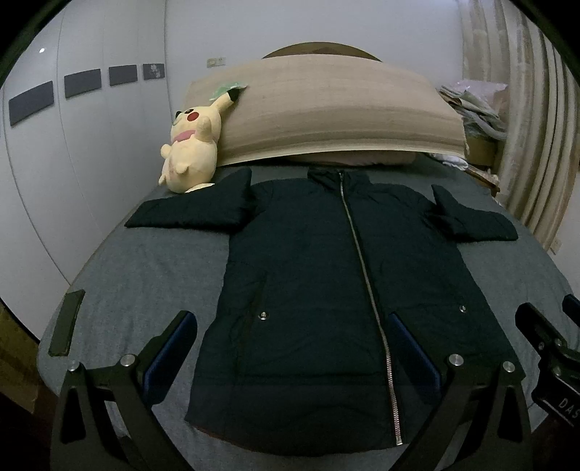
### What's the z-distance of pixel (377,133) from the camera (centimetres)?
Maybe 62.3 cm.

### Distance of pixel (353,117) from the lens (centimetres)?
Around 60.4 cm.

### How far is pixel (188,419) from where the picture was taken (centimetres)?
Somewhere near 16.8 cm.

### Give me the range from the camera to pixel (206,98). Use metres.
Approximately 0.646 m.

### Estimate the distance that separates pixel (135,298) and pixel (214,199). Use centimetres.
I'd say 25.9 cm.

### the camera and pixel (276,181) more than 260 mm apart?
Yep.

